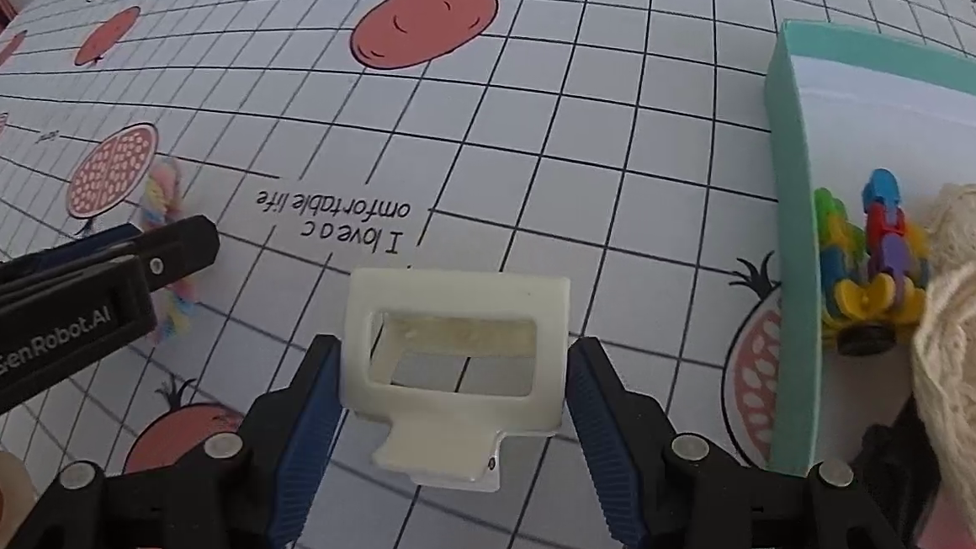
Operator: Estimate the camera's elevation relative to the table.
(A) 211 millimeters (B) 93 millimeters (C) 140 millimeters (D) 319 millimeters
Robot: C
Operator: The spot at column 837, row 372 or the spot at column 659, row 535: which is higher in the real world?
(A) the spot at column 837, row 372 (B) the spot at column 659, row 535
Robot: B
